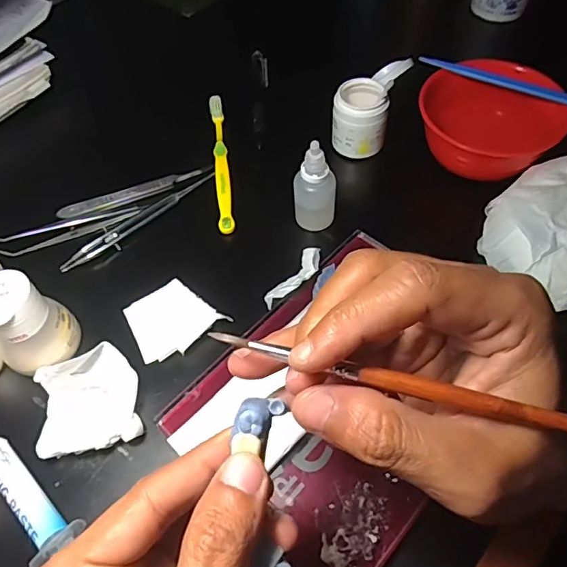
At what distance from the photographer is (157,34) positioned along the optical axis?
57.5 centimetres

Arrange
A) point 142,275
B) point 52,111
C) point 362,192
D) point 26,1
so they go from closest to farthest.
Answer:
point 142,275, point 362,192, point 26,1, point 52,111

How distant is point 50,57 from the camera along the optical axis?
491 mm

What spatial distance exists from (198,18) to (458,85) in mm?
324

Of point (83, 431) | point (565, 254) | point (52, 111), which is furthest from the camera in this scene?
point (52, 111)

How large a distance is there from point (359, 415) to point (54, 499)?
21.8 centimetres

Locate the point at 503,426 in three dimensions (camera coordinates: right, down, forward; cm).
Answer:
(7.3, 4.8, 16.3)

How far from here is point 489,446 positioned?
15.9 centimetres

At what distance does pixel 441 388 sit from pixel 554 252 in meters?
0.214

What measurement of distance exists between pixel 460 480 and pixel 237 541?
0.071m

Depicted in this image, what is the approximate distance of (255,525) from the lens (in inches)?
6.14

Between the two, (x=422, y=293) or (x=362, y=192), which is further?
(x=362, y=192)

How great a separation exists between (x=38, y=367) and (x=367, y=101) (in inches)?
12.75

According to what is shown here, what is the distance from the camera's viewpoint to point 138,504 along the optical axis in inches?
6.68

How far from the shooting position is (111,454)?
0.299 m

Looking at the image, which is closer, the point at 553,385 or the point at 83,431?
the point at 553,385

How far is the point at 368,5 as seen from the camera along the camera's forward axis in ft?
2.130

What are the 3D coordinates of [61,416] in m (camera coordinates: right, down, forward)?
(-0.132, 0.079, 0.293)

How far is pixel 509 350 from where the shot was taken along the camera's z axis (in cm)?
16.4

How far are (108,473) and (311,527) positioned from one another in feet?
0.410

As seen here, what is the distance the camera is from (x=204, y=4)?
56.3cm

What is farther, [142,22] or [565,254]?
[142,22]

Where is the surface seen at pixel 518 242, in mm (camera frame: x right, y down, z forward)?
(160, -28, 335)
